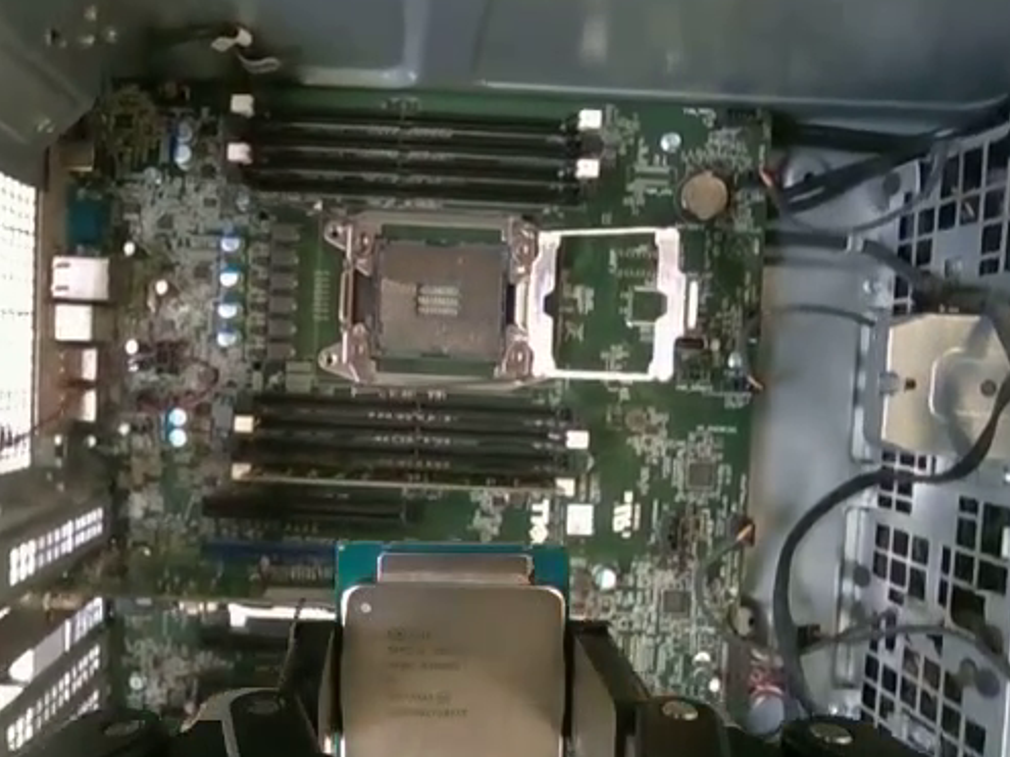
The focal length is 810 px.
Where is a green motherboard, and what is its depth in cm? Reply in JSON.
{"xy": [421, 317], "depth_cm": 35.7}
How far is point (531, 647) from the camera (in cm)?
15.4
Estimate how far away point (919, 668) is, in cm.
33.4
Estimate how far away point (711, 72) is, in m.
0.320
